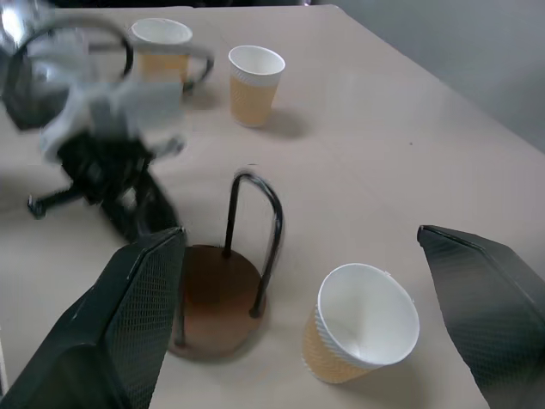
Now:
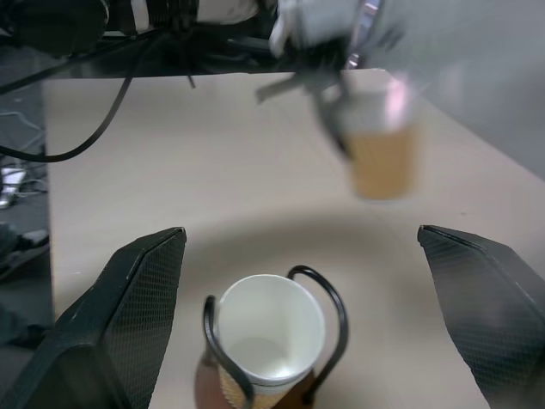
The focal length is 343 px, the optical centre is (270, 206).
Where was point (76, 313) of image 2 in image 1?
on the gripper
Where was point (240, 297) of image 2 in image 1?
moved
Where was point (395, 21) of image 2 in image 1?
out of view
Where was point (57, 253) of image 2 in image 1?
out of view
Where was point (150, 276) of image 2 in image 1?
on the gripper
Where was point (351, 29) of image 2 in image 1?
out of view
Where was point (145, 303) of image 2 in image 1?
on the gripper
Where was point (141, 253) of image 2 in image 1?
on the gripper
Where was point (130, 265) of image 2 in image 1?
on the gripper
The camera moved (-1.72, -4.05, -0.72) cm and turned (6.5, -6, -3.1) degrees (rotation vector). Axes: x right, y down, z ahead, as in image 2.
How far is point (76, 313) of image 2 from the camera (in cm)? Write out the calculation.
In image 1: it moves with the camera, so can't triangulate
Depth ≈ 6.2 cm
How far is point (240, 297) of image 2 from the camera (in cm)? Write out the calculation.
In image 1: it moved, so can't triangulate
Depth ≈ 24.3 cm
